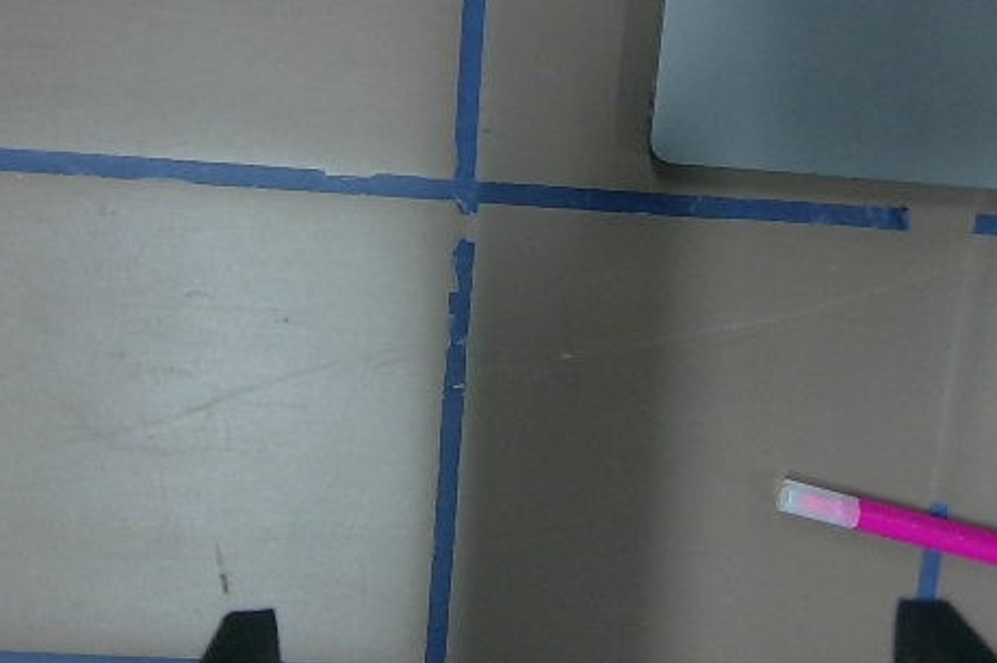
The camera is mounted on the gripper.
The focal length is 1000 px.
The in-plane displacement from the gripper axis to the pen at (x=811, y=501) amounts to 5.2 inches right and 3.6 inches down.
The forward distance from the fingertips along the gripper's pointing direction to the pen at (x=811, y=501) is 12.3 inches.
